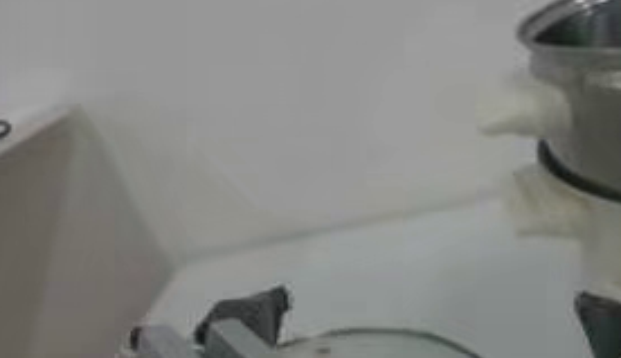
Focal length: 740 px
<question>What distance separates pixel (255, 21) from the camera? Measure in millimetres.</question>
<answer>approx. 766 mm</answer>
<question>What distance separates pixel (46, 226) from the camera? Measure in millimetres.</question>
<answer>approx. 875 mm</answer>
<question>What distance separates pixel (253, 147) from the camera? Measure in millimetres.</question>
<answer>approx. 806 mm</answer>
